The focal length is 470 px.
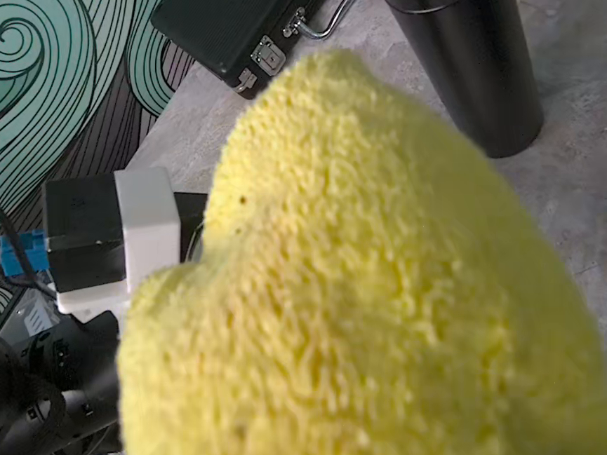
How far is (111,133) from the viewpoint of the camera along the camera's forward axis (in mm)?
684

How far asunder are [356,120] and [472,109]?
11.74 inches

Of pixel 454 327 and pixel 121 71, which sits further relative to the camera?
pixel 121 71

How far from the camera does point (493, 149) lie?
0.385 m

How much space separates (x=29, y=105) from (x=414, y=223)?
671 mm

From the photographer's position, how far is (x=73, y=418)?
0.240m

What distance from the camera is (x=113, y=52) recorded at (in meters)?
0.624

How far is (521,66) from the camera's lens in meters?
0.308

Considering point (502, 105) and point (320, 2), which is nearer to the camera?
point (502, 105)

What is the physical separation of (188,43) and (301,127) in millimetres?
550

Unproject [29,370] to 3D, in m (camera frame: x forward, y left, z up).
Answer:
(0.233, 0.135, -0.065)

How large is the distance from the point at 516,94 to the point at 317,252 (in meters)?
0.319

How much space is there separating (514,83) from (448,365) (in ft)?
1.010

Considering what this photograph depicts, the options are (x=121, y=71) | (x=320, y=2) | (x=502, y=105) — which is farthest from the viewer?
(x=121, y=71)

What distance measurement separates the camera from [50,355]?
0.240 m

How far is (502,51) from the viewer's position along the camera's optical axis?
0.927ft

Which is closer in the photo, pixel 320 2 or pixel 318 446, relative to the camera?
pixel 318 446

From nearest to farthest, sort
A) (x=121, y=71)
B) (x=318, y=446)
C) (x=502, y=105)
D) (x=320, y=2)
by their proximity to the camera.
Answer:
(x=318, y=446) < (x=502, y=105) < (x=320, y=2) < (x=121, y=71)

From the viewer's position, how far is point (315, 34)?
1.730ft

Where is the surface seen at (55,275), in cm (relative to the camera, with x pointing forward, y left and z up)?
(19.6, 10.3, -1.8)

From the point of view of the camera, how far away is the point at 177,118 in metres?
0.629

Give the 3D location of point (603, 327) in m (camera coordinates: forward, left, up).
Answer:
(0.339, -0.205, -0.062)

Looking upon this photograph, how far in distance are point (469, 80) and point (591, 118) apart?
0.141 metres
